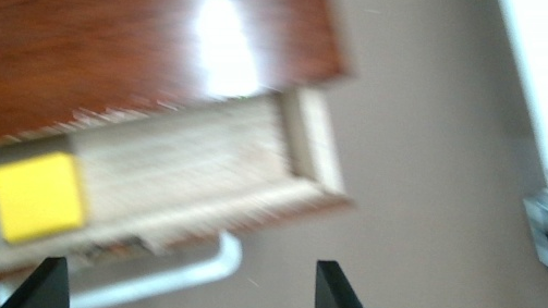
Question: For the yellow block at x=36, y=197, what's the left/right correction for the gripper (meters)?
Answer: 0.110 m left

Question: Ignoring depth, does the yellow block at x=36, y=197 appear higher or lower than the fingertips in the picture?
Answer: higher

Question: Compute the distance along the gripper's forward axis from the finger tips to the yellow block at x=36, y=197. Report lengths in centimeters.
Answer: about 11.1 cm

